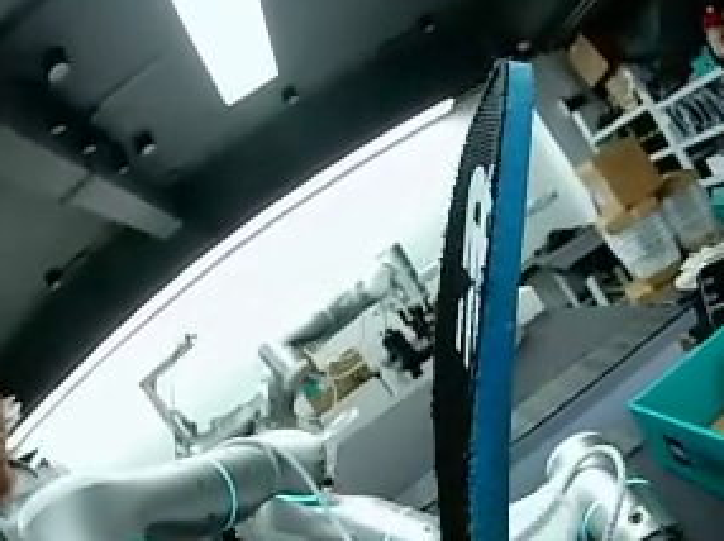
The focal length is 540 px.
Query: The surface at x=360, y=170 vs the surface at x=717, y=77: how much deeper into the scene is the first, in feet?
Result: 7.3
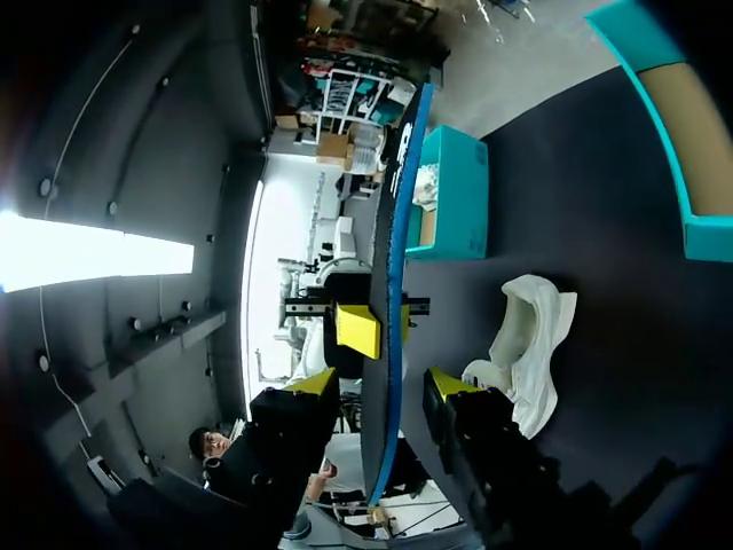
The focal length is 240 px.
Query: The surface at x=293, y=173 vs the surface at x=559, y=229: how much deeper into the scene is the first, in feet?
Result: 13.2
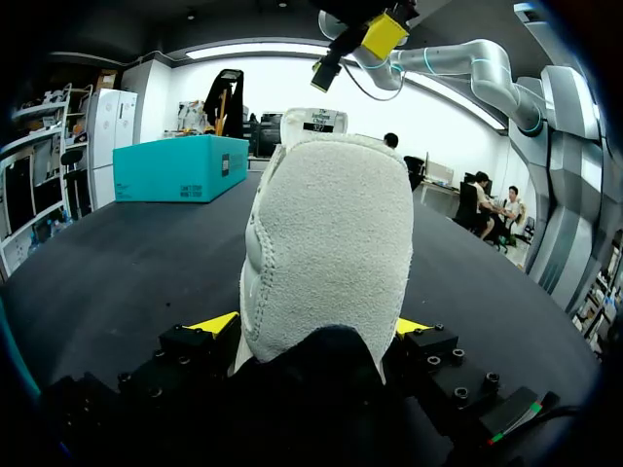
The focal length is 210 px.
Query: The surface at x=284, y=104 vs the surface at x=178, y=233: how much deeper into the scene is the first, in feet?
Result: 7.7
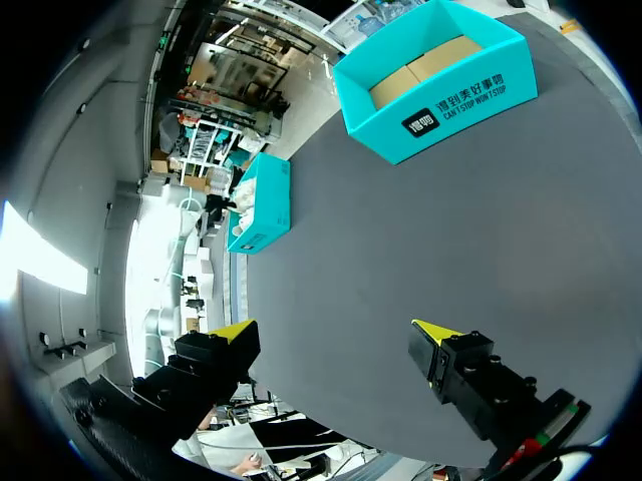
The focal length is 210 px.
Query: The surface at x=346, y=213 vs the surface at x=407, y=131: how much deeper into the scene is the first, in feet?
Result: 0.6
